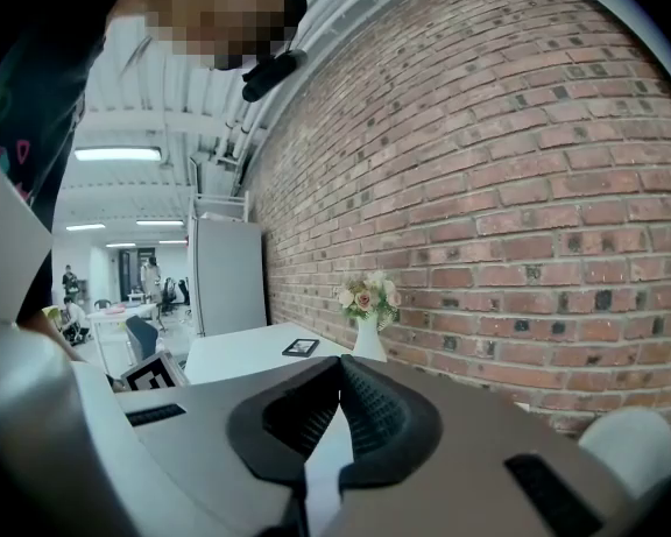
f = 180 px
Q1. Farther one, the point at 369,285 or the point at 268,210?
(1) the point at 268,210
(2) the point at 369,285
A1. 1

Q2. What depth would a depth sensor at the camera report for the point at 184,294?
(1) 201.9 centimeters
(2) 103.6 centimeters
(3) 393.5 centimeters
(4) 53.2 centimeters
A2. 3

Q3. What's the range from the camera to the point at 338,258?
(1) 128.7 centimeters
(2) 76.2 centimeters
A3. 2

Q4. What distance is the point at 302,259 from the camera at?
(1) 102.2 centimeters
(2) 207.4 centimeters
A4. 1

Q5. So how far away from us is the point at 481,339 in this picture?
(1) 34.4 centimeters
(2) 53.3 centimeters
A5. 1

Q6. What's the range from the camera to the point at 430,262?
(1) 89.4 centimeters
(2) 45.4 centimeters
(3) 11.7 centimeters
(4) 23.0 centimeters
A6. 2

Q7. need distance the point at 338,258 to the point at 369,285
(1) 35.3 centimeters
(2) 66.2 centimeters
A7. 1

